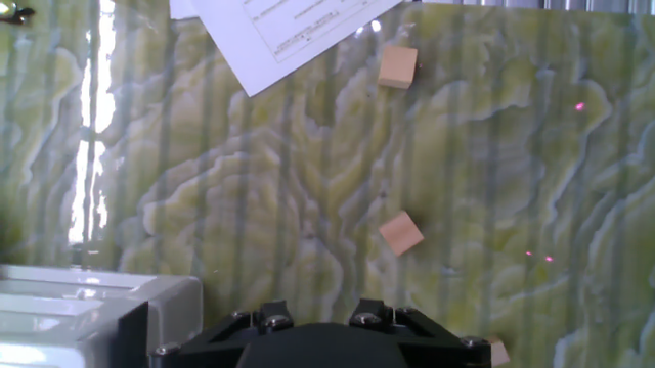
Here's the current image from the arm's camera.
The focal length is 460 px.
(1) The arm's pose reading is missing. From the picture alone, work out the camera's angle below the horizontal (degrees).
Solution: 87
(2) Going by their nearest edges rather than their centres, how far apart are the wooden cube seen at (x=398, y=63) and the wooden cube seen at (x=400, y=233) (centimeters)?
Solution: 11.3
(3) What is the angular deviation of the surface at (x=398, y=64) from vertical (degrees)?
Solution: 85
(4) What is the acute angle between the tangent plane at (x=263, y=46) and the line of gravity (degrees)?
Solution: 88
